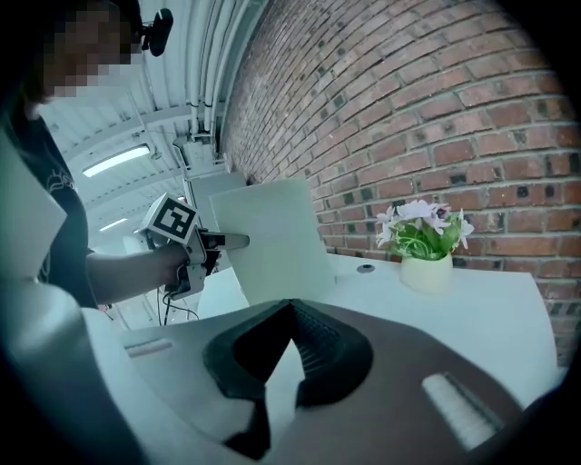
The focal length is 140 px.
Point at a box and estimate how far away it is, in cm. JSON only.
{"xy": [273, 235], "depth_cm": 31.5}
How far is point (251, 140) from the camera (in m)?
1.048
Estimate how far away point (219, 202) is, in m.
0.271
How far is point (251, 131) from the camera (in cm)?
98.1
